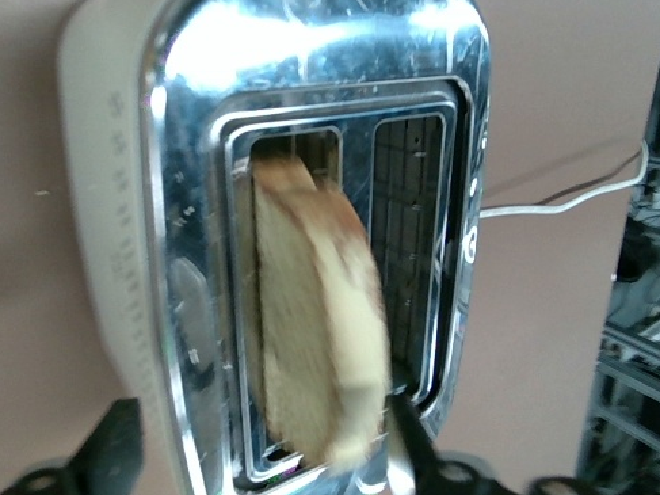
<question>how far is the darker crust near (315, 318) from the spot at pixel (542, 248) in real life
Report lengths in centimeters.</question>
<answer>Approximately 52.6 centimeters</answer>
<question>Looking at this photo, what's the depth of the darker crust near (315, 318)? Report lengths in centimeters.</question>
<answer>Approximately 16.8 centimeters</answer>
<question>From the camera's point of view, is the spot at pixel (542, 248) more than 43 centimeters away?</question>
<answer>Yes</answer>
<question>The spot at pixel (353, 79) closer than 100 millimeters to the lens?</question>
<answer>No</answer>
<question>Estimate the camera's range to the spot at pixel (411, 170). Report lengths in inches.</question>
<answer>Approximately 9.2 inches</answer>
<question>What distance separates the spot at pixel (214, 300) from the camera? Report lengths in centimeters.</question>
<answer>Approximately 18.1 centimeters</answer>
